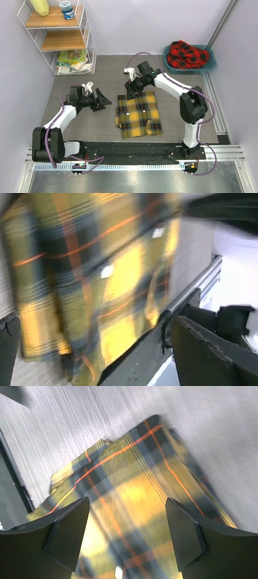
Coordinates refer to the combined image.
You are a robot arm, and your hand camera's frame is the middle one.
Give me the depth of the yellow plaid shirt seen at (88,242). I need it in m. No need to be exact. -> The yellow plaid shirt seen at (88,242) sits about 0.25 m away.
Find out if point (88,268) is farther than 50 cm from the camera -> No
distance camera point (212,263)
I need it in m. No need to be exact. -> 0.83 m.
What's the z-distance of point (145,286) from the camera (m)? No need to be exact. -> 0.38 m, roughly.
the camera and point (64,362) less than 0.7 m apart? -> Yes
